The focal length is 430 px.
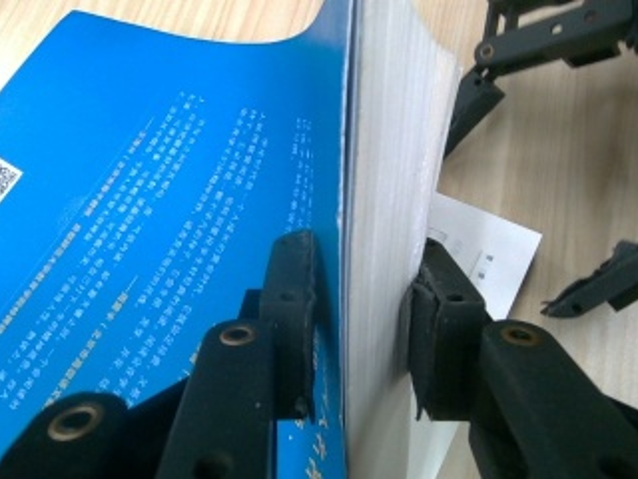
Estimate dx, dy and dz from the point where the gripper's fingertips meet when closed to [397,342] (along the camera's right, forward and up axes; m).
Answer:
(0.009, -0.017, -0.015)

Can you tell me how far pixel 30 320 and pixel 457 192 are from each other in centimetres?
20.3

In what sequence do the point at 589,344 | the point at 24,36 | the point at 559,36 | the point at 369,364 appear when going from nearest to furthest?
the point at 369,364 → the point at 559,36 → the point at 589,344 → the point at 24,36

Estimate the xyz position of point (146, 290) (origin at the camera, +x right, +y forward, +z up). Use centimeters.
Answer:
(-7.7, 19.3, -2.3)

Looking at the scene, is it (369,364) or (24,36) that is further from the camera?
(24,36)

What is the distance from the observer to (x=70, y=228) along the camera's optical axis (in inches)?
8.12

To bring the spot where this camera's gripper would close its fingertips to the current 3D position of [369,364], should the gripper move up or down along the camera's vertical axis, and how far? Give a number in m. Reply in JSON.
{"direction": "down", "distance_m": 0.019}

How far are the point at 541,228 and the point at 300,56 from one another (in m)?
0.147

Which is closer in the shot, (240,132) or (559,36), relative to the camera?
(559,36)

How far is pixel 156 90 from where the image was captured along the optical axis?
229mm

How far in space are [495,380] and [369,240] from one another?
3.2 cm

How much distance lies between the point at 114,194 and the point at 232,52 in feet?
0.322

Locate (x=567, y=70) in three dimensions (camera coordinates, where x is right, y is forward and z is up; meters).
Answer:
(0.125, 0.218, 0.085)

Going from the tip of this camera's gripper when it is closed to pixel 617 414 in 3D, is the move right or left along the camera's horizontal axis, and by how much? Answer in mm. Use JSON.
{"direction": "right", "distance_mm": 29}

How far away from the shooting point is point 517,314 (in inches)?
7.14

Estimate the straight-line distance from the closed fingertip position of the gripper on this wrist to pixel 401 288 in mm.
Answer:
23

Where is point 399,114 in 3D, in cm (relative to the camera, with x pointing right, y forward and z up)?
(1.5, 8.3, 2.4)

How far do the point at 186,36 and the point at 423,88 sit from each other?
198mm

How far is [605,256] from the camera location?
187 mm

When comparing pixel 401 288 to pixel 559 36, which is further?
pixel 559 36

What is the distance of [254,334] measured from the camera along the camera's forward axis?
0.235 feet

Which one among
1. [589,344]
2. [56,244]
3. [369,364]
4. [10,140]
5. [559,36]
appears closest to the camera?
[369,364]

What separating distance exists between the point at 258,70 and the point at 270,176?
0.208 ft

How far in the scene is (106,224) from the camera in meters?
0.206

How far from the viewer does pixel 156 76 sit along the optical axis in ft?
0.761

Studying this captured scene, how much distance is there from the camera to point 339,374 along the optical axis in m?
0.087

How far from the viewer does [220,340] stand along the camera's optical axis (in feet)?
0.230
